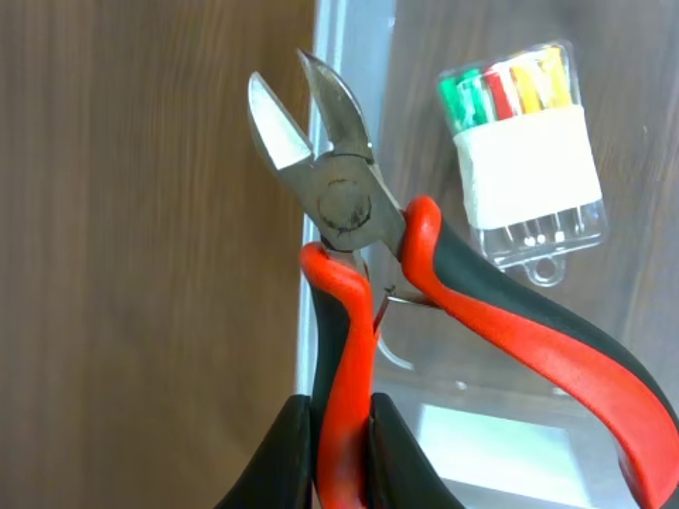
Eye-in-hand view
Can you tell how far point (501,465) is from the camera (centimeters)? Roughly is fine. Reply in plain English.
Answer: Point (501,465) lies at roughly 31 cm from the camera.
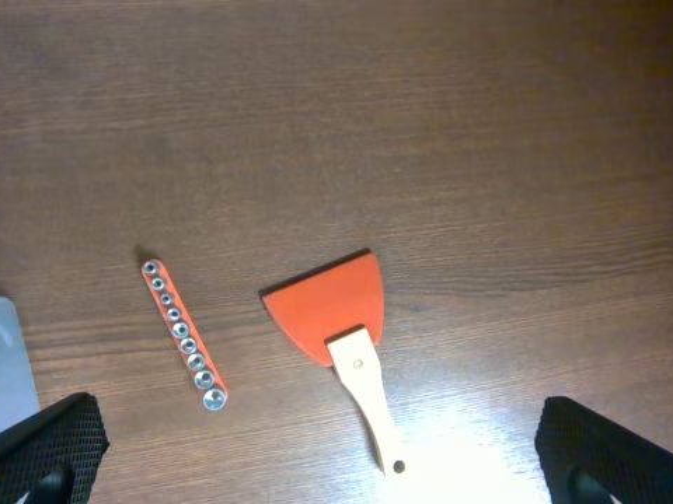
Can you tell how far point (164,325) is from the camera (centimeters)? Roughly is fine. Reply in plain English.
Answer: Point (164,325) lies at roughly 34 cm from the camera.
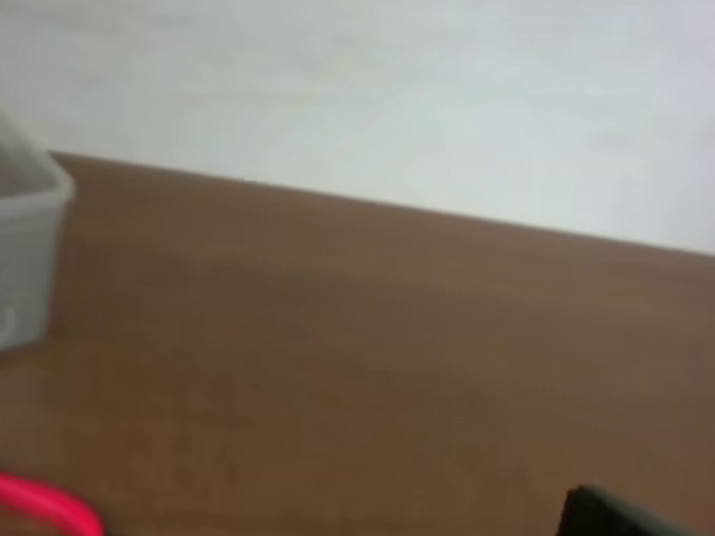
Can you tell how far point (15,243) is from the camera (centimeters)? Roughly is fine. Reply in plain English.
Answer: Point (15,243) lies at roughly 30 cm from the camera.
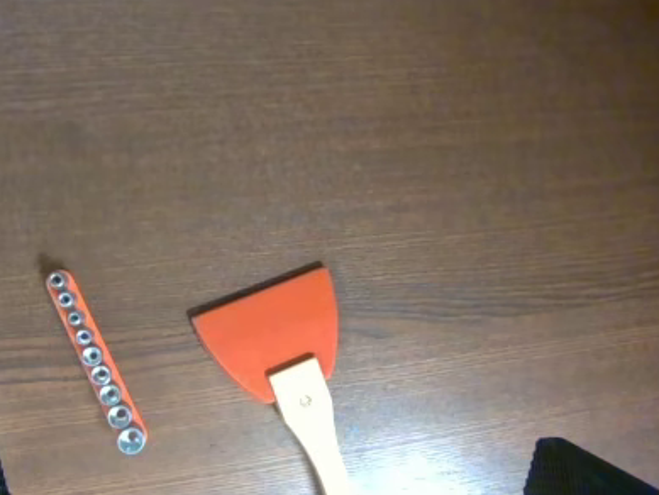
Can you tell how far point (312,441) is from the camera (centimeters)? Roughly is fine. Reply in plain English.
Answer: Point (312,441) lies at roughly 36 cm from the camera.
